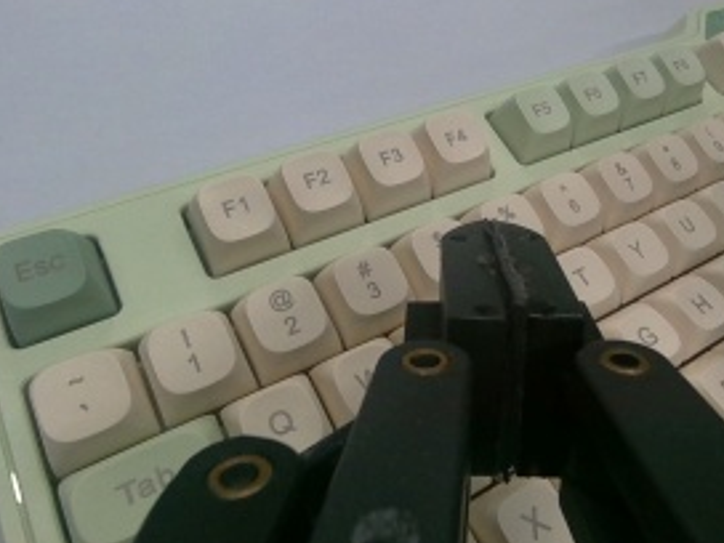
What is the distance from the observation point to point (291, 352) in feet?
0.376

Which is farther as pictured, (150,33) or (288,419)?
(150,33)

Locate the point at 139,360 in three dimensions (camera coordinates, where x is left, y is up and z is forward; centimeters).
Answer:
(4.3, -1.7, 11.9)

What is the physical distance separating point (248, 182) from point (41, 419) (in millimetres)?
58

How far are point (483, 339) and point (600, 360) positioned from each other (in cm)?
1.5

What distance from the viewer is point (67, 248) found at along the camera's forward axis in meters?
0.117

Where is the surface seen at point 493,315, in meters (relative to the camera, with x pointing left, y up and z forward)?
(-0.018, -0.006, 0.077)

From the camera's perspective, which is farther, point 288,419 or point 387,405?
point 288,419

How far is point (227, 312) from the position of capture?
4.95 inches

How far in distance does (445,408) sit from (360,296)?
5.8 cm

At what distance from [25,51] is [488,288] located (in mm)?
191

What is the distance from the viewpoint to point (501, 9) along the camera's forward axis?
242mm

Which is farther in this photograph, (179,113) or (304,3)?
(304,3)

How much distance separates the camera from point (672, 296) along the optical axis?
0.131 meters

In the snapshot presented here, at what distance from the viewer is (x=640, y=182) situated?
5.71 inches

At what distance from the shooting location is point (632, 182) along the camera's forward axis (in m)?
0.145

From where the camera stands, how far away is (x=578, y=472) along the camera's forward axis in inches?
2.83
